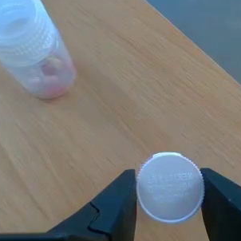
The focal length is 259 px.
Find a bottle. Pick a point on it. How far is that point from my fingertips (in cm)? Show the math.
Where the fingertips would meet: at (171, 179), depth ≈ 10.9 cm
Bottle: at (26, 47), depth ≈ 12.3 cm
Forward = object depth − fingertip depth = 12.3 − 10.9 = 1.4 cm
Right of the fingertips ≈ -6.8 cm
Down from the fingertips ≈ -6.1 cm
Total distance = √(forward² + right² + down²) = √(1.4² + (-6.8)² + (-6.1)²) = 9.2 cm
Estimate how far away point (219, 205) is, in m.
0.082
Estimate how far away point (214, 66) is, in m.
0.175
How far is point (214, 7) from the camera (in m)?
1.358
